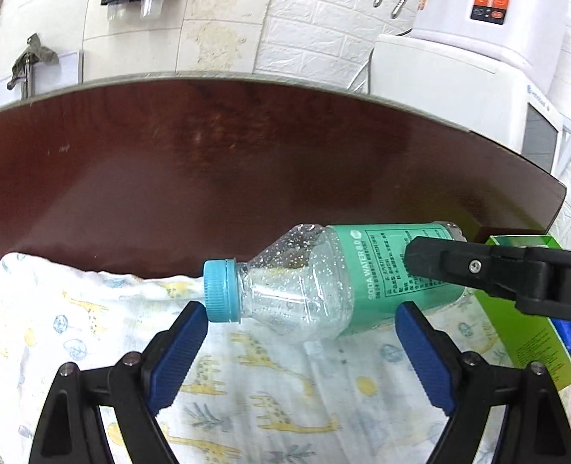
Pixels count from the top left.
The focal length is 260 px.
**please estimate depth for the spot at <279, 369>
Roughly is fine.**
Around 0.16 metres.

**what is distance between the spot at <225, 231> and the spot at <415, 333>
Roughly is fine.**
Somewhere around 0.13 metres.

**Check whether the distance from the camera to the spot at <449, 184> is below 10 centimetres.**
nope

